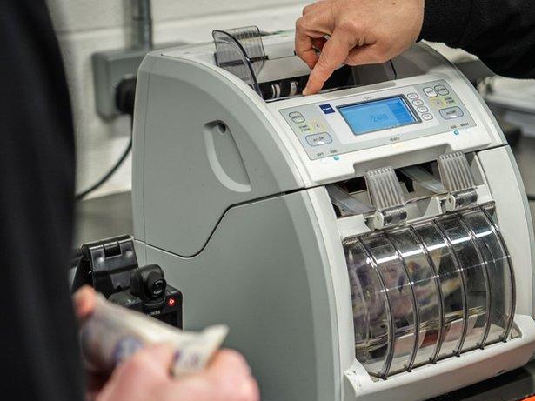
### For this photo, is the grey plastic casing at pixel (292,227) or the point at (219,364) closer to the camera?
The point at (219,364).

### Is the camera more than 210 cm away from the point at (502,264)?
Nope.

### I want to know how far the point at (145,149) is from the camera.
146.2 cm.

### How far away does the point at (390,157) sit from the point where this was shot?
139.6 cm.

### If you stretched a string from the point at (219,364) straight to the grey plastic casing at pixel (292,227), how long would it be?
29.4 cm.

